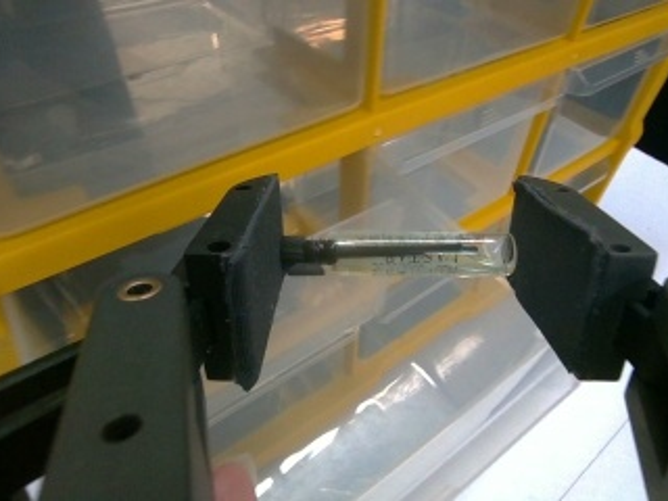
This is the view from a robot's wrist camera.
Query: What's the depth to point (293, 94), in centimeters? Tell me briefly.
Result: Roughly 14.2 cm from the viewpoint.
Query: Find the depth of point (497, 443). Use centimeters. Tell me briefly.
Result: It's 29.0 cm away.
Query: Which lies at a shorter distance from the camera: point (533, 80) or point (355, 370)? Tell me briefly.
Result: It looks like point (533, 80) is nearer.
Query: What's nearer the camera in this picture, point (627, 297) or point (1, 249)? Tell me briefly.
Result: It looks like point (627, 297) is nearer.
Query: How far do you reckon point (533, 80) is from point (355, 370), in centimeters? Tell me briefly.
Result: ~20.2 cm
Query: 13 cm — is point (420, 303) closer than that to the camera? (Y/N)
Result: N
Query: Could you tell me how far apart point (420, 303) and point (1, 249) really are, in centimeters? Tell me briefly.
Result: Around 24.9 cm, point to point.
